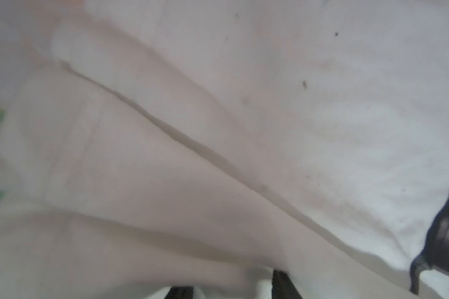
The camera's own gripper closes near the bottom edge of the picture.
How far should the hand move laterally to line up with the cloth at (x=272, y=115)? Right by 1.9 centimetres.
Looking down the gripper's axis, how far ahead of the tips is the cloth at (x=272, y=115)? 3.4 centimetres.
